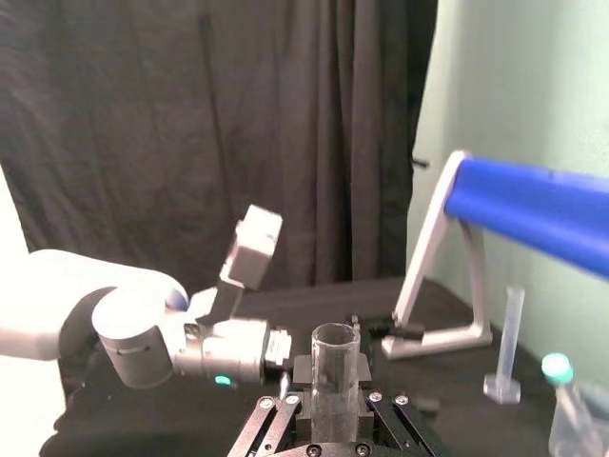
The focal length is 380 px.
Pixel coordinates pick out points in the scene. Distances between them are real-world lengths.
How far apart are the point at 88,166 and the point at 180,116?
0.311m

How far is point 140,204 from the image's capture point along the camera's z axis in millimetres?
1119

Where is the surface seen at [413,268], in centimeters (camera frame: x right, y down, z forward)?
(13.8, 4.4, 49.0)

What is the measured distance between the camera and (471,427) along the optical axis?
0.401 meters

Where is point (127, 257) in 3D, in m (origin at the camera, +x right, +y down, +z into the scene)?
(-0.562, 0.072, 1.162)

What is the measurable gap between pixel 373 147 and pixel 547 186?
50.4 centimetres

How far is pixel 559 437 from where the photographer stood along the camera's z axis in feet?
1.157

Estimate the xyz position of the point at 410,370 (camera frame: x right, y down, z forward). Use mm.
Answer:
(135, 180, 492)

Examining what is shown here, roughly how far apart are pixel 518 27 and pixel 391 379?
0.814 meters

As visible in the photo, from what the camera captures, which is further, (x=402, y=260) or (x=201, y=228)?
(x=201, y=228)

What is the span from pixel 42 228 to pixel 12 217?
7.8cm

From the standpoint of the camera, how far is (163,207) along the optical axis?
1125mm

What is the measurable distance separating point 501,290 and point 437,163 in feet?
1.466

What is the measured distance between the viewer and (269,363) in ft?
1.053

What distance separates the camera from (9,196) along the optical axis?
1.095 metres

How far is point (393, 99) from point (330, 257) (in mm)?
425

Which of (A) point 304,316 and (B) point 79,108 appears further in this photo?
(B) point 79,108

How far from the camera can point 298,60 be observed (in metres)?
0.996

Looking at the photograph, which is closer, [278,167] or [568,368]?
[568,368]

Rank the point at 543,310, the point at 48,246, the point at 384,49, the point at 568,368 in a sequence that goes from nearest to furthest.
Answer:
1. the point at 568,368
2. the point at 384,49
3. the point at 543,310
4. the point at 48,246

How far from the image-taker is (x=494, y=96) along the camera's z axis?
913 millimetres

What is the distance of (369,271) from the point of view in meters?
0.877

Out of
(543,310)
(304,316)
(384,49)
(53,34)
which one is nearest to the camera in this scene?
(304,316)
